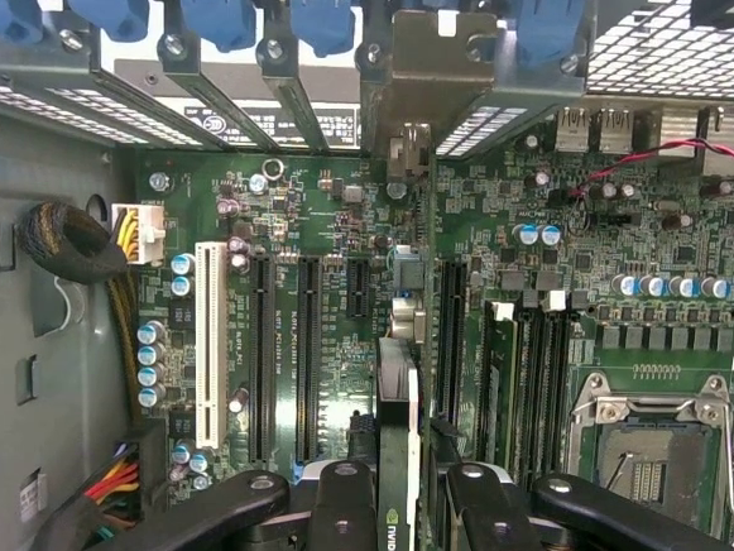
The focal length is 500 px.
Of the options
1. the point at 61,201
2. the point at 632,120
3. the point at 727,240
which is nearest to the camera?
the point at 61,201

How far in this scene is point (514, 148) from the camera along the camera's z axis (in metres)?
0.210

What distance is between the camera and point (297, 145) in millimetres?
197

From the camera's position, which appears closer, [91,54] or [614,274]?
[91,54]

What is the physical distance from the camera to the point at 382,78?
10.4 centimetres

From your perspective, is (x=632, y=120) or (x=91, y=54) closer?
(x=91, y=54)

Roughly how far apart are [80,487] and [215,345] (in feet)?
0.225

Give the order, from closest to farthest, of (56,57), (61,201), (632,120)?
(56,57), (61,201), (632,120)

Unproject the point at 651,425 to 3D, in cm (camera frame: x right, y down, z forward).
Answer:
(12.9, 6.8, 22.1)

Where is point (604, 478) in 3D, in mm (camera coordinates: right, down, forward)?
(108, 93, 223)

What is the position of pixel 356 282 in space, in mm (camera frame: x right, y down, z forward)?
(-4, 3, 215)

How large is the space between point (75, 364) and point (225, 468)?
78 millimetres

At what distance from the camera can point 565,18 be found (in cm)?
8.9

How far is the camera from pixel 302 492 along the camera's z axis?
9.9 cm

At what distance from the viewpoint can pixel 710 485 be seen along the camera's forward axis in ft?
0.736

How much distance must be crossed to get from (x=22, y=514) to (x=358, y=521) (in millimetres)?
135

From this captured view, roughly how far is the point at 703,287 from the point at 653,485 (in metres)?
0.094

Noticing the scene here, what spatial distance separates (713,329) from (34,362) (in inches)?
10.60

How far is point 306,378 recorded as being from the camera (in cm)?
21.8

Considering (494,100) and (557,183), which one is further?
(557,183)

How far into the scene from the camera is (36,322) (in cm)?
16.2

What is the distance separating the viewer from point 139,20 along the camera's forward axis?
0.094m

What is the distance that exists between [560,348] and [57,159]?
209 millimetres
